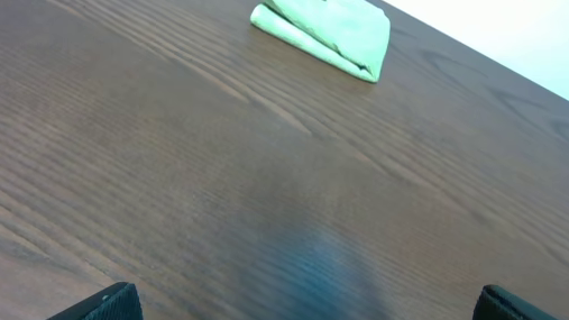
Q1. Which way should you move, and how far in each direction, so you point directly at the folded lime-green cloth at x=329, y=21?
A) right by 28 mm, then up by 45 mm
B) left by 28 mm, then up by 45 mm
C) left by 28 mm, then down by 45 mm
D) right by 28 mm, then down by 45 mm
A1. A) right by 28 mm, then up by 45 mm

Q2. would 700 mm of forward travel leave the gripper short of the folded lime-green cloth at x=329, y=21
A) Yes
B) No
A2. B) No

